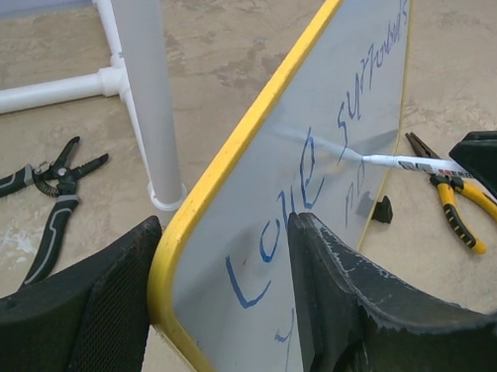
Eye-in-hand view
remaining stroke from the jaw tips to the whiteboard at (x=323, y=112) ... 3.2 inches
left/right shift for the whiteboard ... 1.7 inches right
